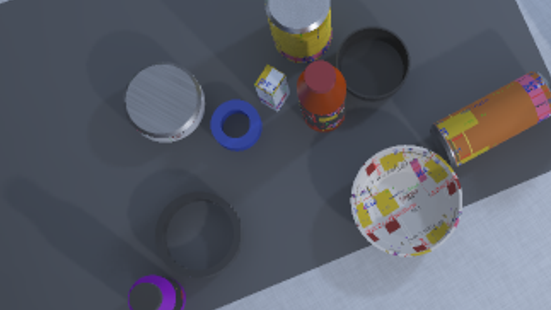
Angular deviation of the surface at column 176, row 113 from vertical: 90 deg
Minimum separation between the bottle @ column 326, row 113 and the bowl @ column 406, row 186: 2.1 inches
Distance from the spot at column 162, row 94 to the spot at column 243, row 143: 4.0 inches
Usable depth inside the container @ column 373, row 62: 1.3 inches
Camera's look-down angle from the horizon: 80 deg
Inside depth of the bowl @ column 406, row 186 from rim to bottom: 1.4 inches
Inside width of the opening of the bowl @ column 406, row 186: 4.4 inches
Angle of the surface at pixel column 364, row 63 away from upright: 90 deg
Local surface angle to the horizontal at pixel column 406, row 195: 0 deg
